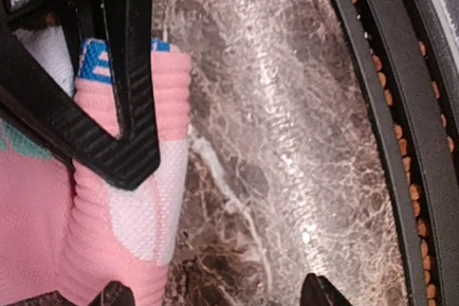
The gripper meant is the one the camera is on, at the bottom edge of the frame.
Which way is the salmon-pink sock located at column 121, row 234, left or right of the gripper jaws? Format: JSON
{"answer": "left"}
